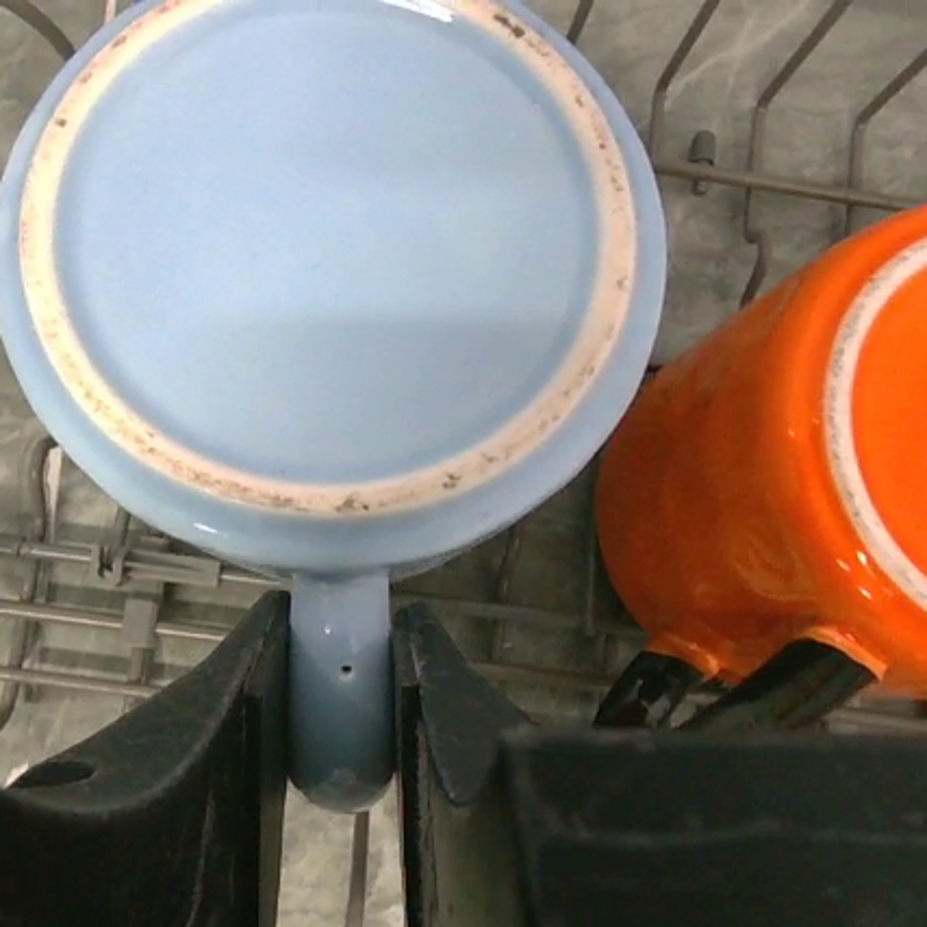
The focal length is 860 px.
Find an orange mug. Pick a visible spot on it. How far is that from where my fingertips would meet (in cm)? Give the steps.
Where the fingertips would meet: pixel (365, 611), depth: about 14.9 cm
Orange mug: pixel (832, 483), depth: about 12.8 cm
Ahead = object depth - fingertip depth = 12.8 - 14.9 = -2.1 cm
Right of the fingertips: about 7.1 cm
Down from the fingertips: about -2.2 cm
Total distance = sqrt(ahead^2 + right^2 + down^2) = sqrt((-2.1)^2 + 7.1^2 + (-2.2)^2) = 7.7 cm
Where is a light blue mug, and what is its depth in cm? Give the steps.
Pixel: (331, 250)
Edges: (16, 147), (555, 490)
Size in the image = sqrt((555 - 16)^2 + (490 - 147)^2) = 639 px
True size: about 9.4 cm
Distance = focal length * true size / size in the image = 860 * 9.4 / 639 = 12.7 cm
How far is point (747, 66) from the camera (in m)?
0.24
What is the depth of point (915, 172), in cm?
24.2
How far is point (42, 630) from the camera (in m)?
0.21
